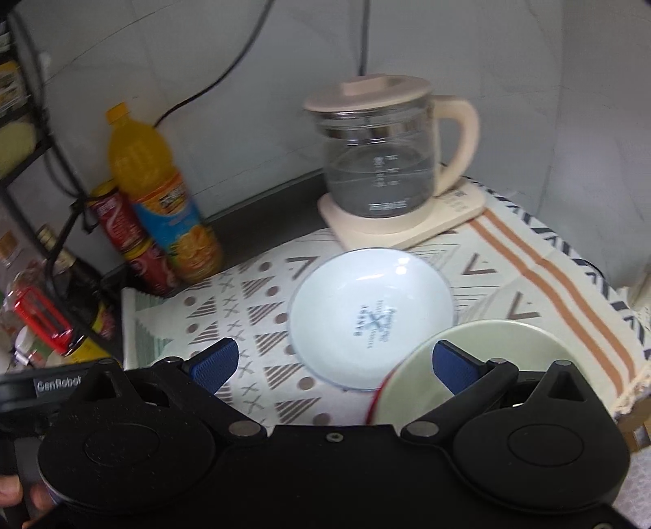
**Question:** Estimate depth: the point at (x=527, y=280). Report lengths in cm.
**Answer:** 31 cm or so.

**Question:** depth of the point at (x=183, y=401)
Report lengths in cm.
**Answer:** Roughly 6 cm from the viewpoint.

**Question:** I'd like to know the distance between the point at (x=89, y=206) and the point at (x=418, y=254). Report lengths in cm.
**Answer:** Straight line: 44 cm.

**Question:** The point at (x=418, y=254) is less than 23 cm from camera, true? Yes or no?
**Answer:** No

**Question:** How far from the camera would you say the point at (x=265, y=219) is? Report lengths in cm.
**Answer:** The depth is 47 cm.

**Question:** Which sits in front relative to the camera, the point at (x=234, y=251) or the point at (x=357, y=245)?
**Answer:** Closer: the point at (x=357, y=245)

